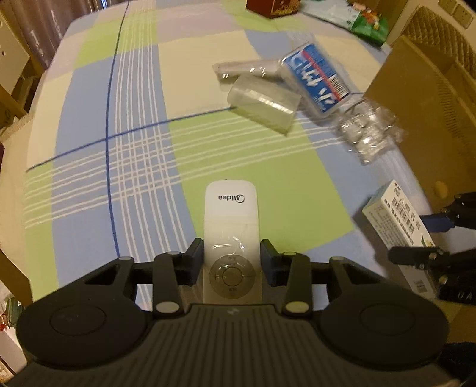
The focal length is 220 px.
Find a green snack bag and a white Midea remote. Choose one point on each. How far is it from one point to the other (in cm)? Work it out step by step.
Green snack bag: pixel (369, 26), depth ≈ 32.8 cm
White Midea remote: pixel (231, 226), depth ≈ 14.8 cm
Difference across the image ≈ 50.2 cm
Depth difference = 32.8 − 14.8 = 18.0 cm
Straight-line distance = √(difference across the image² + depth difference²) = √(50.2² + 18.0²) = 53.3 cm
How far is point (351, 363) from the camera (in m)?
0.035
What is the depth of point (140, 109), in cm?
22.5
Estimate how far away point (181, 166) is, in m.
0.203
